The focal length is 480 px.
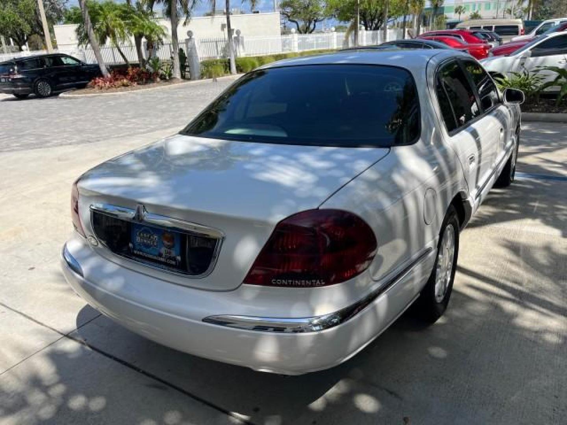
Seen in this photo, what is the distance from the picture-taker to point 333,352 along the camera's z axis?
2025 millimetres

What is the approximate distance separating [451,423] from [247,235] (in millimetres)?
1339

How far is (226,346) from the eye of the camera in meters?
2.05

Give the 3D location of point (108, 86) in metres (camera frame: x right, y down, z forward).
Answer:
(-7.25, -5.21, 19.98)

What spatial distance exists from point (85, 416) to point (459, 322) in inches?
88.5

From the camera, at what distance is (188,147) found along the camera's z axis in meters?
2.94

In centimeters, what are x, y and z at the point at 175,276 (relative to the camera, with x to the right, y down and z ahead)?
(-50, 29, 222)

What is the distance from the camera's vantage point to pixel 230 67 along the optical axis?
85.9ft

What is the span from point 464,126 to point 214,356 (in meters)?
2.36

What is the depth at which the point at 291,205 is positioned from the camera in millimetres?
2008

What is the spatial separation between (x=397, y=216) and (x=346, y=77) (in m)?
1.28

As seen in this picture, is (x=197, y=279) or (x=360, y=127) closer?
(x=197, y=279)

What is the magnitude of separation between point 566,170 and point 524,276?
308 centimetres

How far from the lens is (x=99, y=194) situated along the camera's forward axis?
8.06 ft

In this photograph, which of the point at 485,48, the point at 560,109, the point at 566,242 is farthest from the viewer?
the point at 485,48

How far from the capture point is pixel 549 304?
10.4 feet

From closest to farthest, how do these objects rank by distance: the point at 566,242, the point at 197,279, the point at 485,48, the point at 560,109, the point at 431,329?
the point at 197,279, the point at 431,329, the point at 566,242, the point at 560,109, the point at 485,48

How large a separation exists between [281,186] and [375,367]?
49.3 inches

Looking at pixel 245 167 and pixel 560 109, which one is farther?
pixel 560 109

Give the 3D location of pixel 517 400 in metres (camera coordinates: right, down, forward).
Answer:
(1.17, 0.93, 2.40)

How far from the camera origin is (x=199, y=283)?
214 centimetres

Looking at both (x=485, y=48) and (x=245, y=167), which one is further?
(x=485, y=48)

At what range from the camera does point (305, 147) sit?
8.74ft
